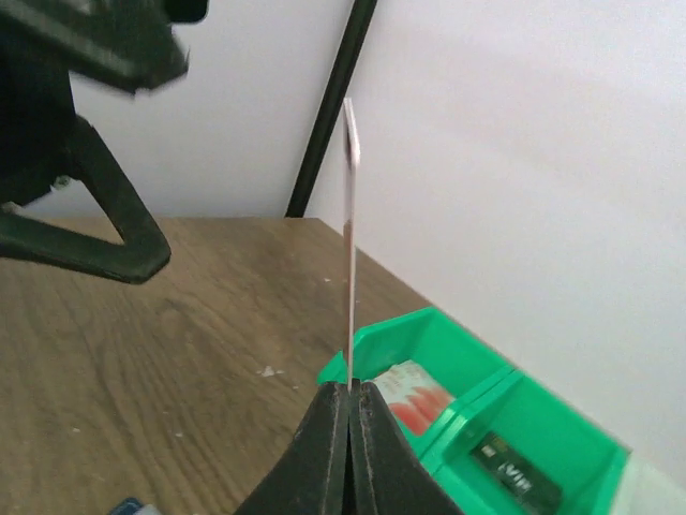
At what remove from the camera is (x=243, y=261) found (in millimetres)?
623

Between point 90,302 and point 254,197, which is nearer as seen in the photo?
point 90,302

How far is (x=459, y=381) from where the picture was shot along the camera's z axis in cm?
49.5

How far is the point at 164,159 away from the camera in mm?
677

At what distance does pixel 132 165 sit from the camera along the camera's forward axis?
64.8 cm

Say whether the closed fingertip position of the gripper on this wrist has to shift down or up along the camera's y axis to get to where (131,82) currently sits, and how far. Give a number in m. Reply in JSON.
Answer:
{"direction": "up", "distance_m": 0.067}

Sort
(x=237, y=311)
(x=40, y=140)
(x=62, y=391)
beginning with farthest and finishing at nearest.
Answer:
(x=237, y=311), (x=62, y=391), (x=40, y=140)

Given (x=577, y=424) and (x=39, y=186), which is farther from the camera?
(x=577, y=424)

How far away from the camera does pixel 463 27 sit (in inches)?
25.62

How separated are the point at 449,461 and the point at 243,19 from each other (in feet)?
2.193

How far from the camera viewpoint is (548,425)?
16.96 inches

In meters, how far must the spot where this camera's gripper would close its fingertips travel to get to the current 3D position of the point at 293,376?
0.362

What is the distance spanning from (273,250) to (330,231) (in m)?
0.195

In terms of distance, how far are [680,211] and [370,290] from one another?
0.420 meters

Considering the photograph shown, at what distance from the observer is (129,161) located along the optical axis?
64.1 centimetres

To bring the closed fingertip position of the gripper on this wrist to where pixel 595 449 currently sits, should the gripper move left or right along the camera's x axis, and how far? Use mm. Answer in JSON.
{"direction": "right", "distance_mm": 246}

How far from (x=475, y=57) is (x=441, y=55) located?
0.062m

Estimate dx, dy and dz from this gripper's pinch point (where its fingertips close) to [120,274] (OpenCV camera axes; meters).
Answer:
(-0.069, -0.029, 0.031)

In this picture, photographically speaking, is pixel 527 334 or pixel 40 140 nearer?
pixel 40 140

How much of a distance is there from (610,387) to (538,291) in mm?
155

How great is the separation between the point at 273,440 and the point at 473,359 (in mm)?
247

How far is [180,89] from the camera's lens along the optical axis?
638 mm

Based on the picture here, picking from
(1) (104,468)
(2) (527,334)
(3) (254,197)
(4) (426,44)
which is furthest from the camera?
(3) (254,197)

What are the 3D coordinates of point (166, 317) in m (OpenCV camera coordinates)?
(-0.190, 0.065, 0.453)

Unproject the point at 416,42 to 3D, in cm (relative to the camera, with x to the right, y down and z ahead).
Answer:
(12.9, -36.7, 70.9)

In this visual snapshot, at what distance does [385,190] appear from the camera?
0.782 meters

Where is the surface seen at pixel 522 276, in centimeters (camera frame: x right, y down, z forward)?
(27.2, 2.8, 62.3)
